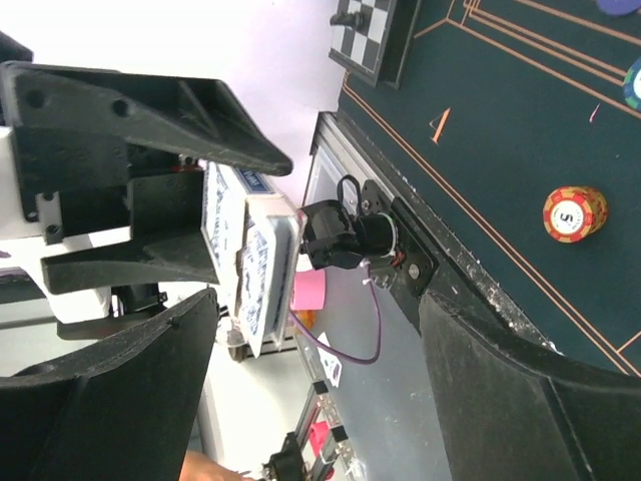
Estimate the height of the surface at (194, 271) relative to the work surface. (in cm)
About 31.0 centimetres.

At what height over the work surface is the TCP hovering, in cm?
About 27.5 centimetres.

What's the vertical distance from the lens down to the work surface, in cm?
About 33.2 centimetres.

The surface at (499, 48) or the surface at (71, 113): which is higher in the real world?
The surface at (71, 113).

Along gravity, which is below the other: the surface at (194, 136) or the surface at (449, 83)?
The surface at (449, 83).

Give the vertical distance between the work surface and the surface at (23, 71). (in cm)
About 37.2 centimetres.

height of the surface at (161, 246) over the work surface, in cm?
About 32.5 centimetres.

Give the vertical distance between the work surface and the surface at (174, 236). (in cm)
About 31.7 centimetres.

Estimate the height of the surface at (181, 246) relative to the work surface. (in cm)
About 31.4 centimetres.

